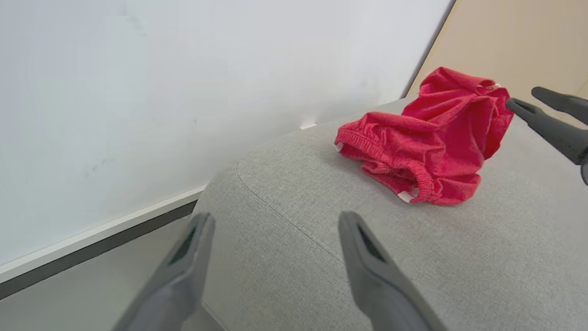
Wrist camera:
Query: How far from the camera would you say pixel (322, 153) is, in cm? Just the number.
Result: 45
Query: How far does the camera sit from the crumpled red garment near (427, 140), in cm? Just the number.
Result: 40
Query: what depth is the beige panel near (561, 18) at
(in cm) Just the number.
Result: 110
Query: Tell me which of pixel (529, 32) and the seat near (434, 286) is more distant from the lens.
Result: pixel (529, 32)
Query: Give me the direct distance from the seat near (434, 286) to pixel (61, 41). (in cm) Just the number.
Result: 51
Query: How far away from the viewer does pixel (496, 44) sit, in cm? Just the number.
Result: 123
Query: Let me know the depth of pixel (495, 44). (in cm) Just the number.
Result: 123
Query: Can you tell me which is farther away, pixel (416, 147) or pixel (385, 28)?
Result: pixel (385, 28)
